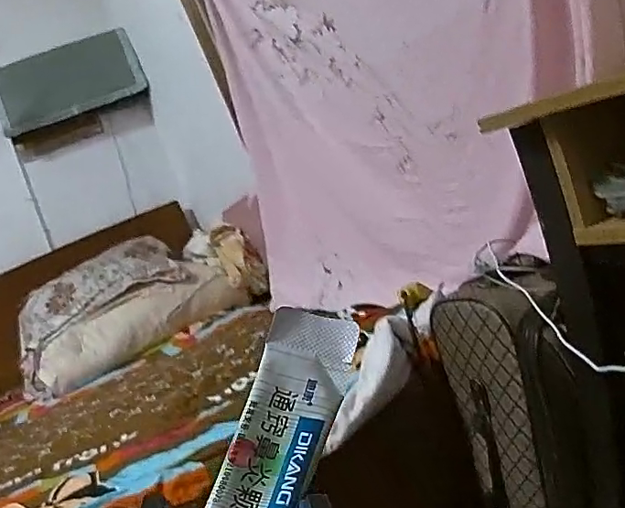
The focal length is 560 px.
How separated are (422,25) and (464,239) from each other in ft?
1.483

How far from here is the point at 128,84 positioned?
102.19 inches

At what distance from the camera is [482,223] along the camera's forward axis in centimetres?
111.5

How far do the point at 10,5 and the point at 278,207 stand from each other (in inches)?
77.82

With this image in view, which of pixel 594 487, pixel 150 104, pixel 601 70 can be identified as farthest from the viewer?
pixel 150 104

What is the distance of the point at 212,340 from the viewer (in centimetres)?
167.6

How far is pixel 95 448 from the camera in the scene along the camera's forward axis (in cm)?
104.8

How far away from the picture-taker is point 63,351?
1.867 m

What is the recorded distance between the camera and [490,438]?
73.1 cm

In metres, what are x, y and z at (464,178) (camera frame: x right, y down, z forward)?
(0.311, -0.160, 1.124)

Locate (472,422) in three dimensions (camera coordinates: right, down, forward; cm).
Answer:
(23.3, 22.9, 75.6)

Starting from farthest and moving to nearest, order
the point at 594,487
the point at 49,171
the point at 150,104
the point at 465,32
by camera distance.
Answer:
the point at 150,104 > the point at 49,171 > the point at 465,32 > the point at 594,487

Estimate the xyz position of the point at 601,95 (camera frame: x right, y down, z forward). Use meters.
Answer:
(0.253, -0.147, 0.433)

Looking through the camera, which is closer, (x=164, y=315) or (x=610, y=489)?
(x=610, y=489)

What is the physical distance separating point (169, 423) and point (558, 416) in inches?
29.03

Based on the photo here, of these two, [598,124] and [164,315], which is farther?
[164,315]

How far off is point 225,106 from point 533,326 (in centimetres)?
158.9

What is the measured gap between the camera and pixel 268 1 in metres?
1.512

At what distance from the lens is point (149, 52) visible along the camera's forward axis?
245.0 cm

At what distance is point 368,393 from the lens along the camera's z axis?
73.5 cm

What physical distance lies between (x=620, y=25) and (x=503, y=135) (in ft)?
1.121

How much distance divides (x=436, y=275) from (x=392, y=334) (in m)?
0.511

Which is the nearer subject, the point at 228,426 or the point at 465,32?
the point at 228,426
